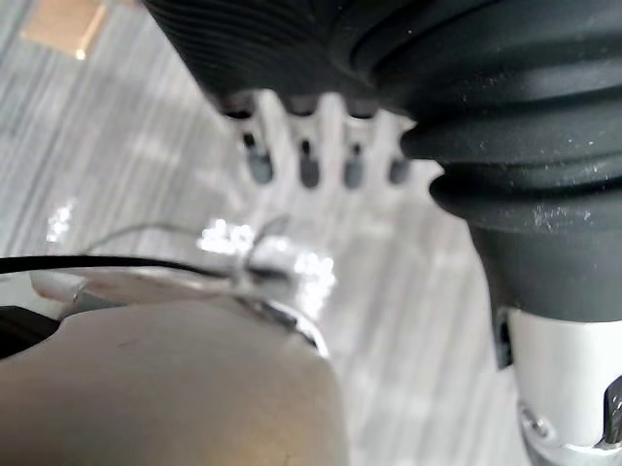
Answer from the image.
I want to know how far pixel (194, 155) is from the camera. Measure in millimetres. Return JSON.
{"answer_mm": 567}
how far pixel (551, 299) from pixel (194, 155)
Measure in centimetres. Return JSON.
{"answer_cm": 60.8}
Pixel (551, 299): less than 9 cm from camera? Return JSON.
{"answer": true}
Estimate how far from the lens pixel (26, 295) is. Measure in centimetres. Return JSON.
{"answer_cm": 12.1}
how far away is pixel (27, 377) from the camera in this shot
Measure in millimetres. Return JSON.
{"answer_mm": 73}
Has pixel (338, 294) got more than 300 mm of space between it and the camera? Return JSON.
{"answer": true}
